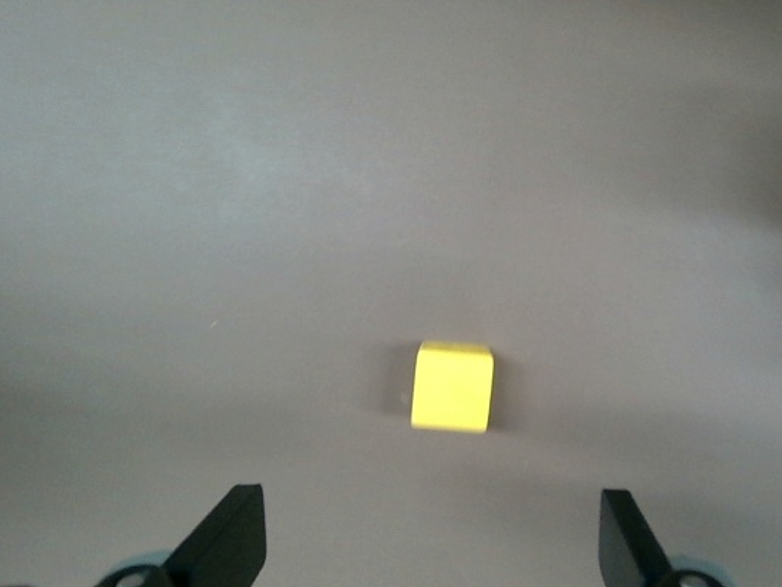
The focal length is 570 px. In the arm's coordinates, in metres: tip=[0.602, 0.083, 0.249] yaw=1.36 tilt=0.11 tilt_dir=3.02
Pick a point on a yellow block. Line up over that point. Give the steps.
Yellow block: at (453, 373)
Going straight down, the gripper lands at: (459, 386)
Error right in the image ~ -0.005 m
Error up in the image ~ 0.008 m
Image right, in the arm's axes = (cos(yaw), sin(yaw)) = (cos(1.36), sin(1.36)) = (0.209, 0.978)
Image up, in the arm's axes = (-sin(yaw), cos(yaw)) = (-0.978, 0.209)
Move = error right * image right + error up * image up = -0.005 * (0.209, 0.978) + 0.008 * (-0.978, 0.209) = (-0.009, -0.003) m
Target = tip + move = (0.602, 0.083) + (-0.009, -0.003) = (0.593, 0.080) m
Distance to move = sqrt((-0.009)**2 + (-0.003)**2) = 0.009 m
Already lined up (within 0.02 m)? 0.009 < 0.02, so yes
